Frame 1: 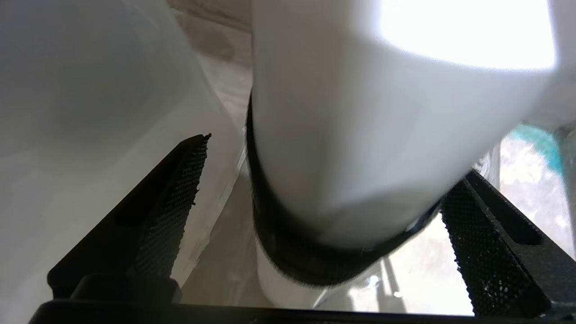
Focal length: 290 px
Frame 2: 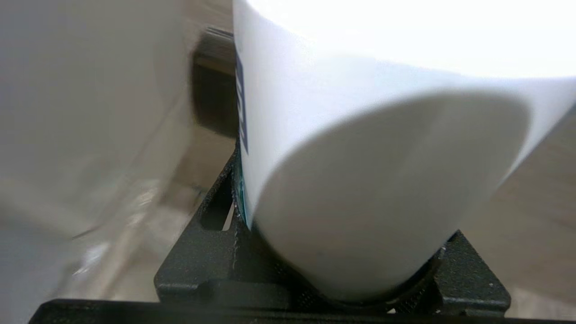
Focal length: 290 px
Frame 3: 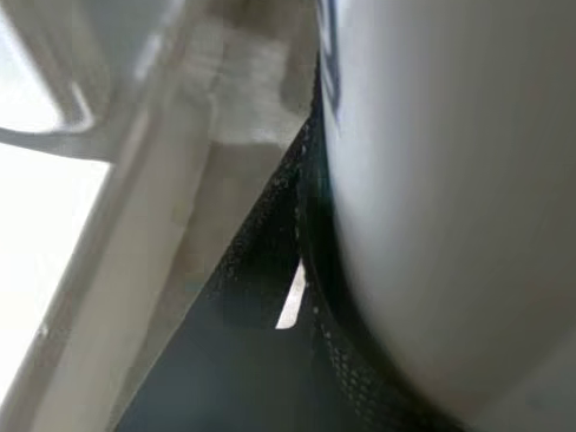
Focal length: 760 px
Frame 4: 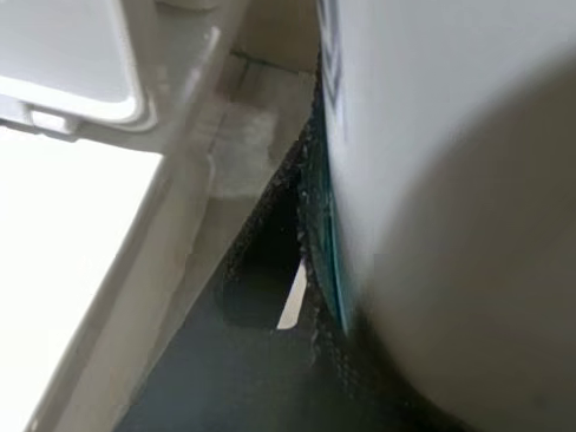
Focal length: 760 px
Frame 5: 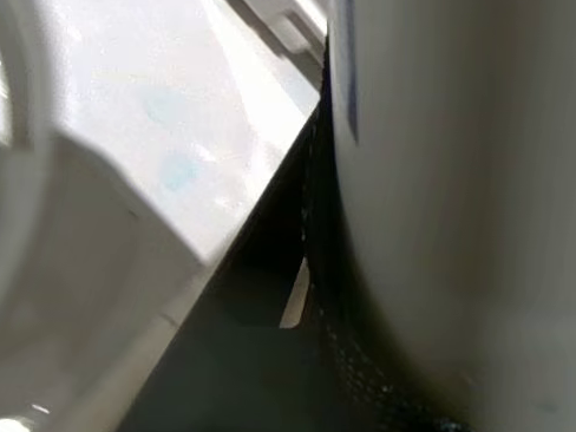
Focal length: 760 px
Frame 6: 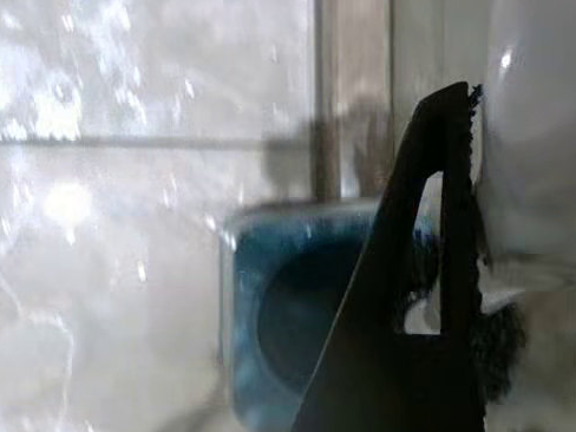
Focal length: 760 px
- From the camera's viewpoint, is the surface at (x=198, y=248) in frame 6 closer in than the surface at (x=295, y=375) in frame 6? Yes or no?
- no
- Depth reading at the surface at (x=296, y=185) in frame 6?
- Roughly 536mm from the viewpoint.
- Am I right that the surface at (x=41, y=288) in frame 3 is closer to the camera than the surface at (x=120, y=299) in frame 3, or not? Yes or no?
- yes
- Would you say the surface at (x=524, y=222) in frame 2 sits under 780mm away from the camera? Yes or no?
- yes
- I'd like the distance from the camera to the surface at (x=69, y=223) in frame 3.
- Its depth is about 315mm.
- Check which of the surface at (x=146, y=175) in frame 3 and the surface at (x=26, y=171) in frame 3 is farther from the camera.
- My answer is the surface at (x=146, y=175) in frame 3.
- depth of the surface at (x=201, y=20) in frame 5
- Close to 363mm.
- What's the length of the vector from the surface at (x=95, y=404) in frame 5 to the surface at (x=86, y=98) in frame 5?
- Close to 127mm.
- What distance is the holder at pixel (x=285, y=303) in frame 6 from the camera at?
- 364mm, roughly.
